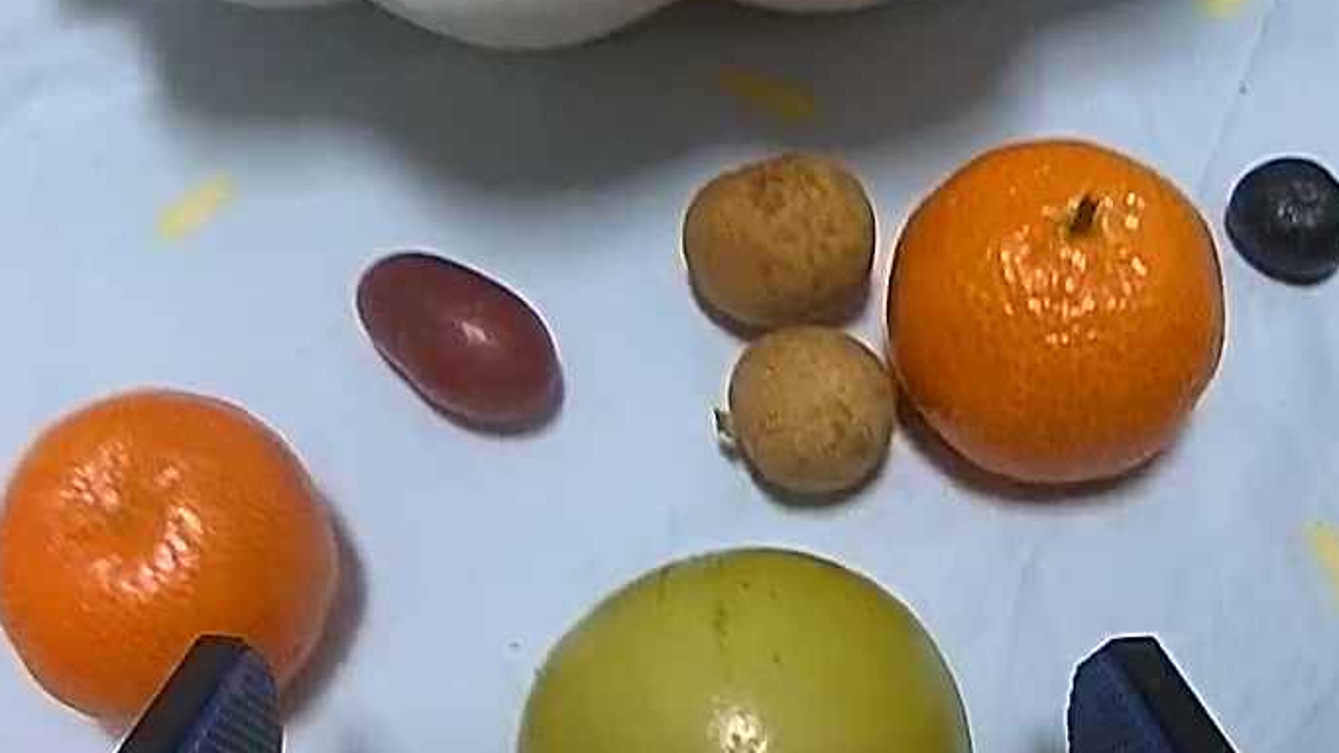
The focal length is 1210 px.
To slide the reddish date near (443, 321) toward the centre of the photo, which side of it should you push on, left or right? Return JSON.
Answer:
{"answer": "left"}
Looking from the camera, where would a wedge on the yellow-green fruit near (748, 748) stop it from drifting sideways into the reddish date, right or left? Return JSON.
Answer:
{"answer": "left"}
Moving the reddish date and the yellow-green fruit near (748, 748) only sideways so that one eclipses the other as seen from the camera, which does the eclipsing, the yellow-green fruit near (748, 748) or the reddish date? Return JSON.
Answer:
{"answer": "the yellow-green fruit"}
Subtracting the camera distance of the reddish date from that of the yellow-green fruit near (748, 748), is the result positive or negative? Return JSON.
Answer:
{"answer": "negative"}
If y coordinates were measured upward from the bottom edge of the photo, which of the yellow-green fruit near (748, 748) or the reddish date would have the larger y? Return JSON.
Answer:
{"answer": "the reddish date"}
